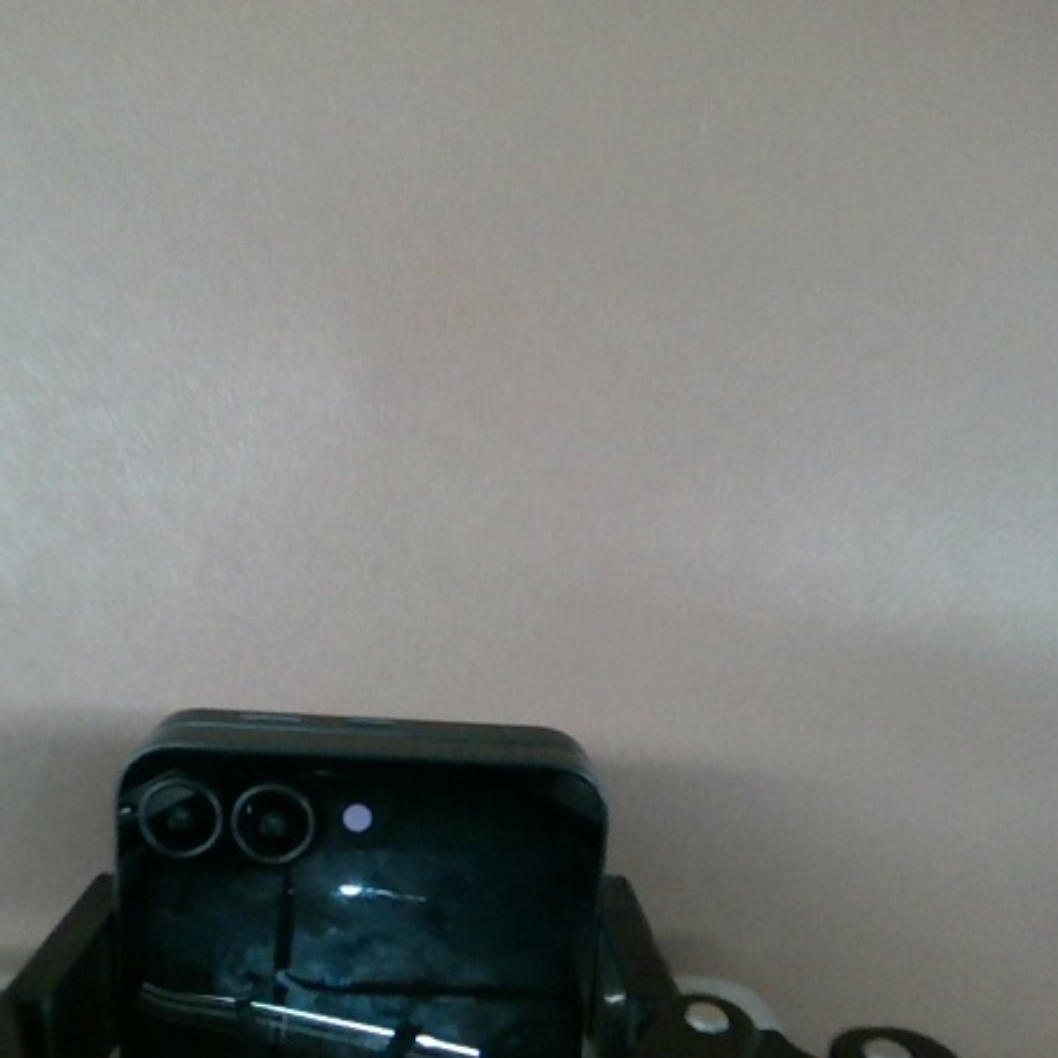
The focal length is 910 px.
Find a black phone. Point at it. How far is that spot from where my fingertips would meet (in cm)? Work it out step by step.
Where the fingertips would meet: pixel (361, 910), depth ≈ 16.4 cm
Black phone: pixel (356, 898), depth ≈ 13.1 cm
Forward = object depth − fingertip depth = 13.1 − 16.4 = -3.3 cm
Right of the fingertips ≈ 0.1 cm
Down from the fingertips ≈ -1.5 cm
Distance = √(forward² + right² + down²) = √((-3.3)² + 0.1² + (-1.5)²) = 3.6 cm
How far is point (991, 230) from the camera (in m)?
0.210
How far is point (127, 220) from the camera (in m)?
0.174
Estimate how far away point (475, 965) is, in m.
0.132
